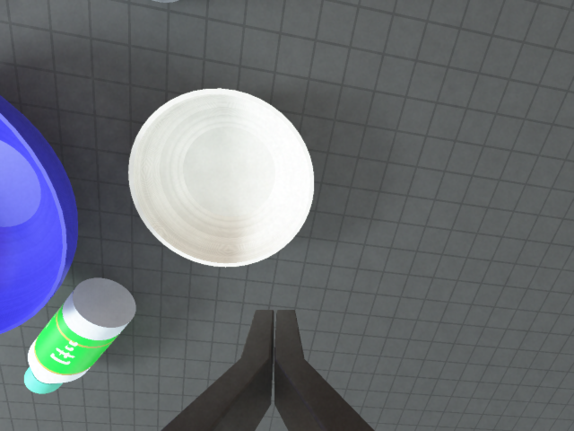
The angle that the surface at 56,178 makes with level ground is 83°.
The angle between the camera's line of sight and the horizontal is 69°.
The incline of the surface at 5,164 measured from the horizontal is 0°.
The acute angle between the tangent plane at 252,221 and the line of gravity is 54°.
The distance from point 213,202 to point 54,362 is 16.8 centimeters.
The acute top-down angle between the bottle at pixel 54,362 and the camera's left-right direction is 48°.
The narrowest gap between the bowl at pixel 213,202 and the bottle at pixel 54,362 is 7.9 centimeters.
